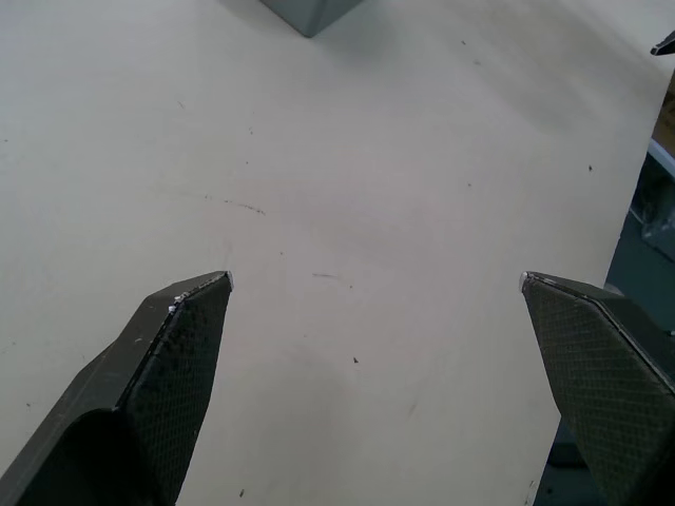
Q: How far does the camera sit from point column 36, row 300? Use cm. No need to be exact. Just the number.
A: 13
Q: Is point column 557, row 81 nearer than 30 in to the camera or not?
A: Yes.
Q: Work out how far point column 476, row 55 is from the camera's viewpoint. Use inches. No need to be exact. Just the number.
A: 12
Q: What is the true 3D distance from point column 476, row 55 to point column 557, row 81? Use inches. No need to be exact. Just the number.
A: 3
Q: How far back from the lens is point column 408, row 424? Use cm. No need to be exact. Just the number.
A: 15
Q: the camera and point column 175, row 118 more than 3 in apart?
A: Yes.
